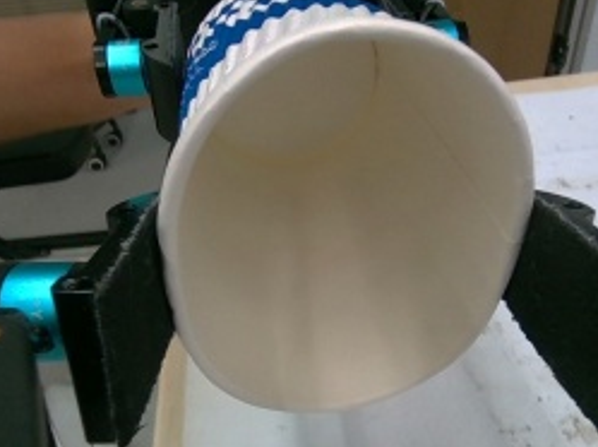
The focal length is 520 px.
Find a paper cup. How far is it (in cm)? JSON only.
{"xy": [347, 188], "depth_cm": 15.6}
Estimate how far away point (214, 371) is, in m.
0.098
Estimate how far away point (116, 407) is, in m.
0.076
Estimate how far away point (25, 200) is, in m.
1.929
